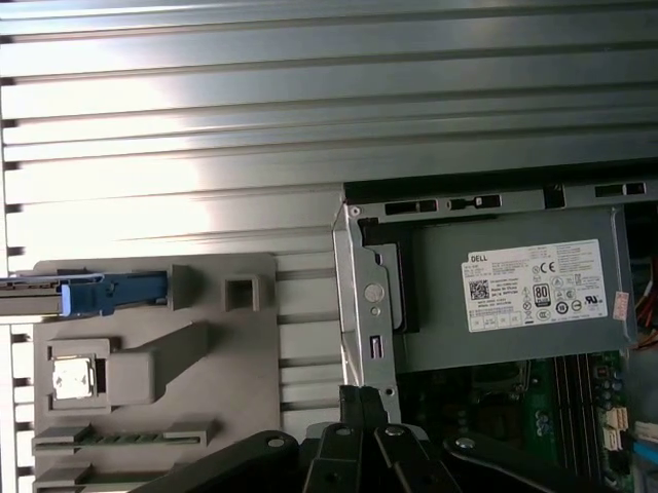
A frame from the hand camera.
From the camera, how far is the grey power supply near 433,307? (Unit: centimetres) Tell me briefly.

Depth: 21.8 centimeters.

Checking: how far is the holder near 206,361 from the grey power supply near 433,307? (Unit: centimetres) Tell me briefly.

They're about 23.3 centimeters apart.

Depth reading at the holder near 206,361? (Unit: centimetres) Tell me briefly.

I'd say 36.5 centimeters.

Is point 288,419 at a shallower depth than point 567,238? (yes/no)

No

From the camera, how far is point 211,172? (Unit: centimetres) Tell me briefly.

37.7 centimeters.

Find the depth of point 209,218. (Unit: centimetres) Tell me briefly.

The depth is 37.6 centimeters.

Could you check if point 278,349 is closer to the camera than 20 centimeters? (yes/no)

No

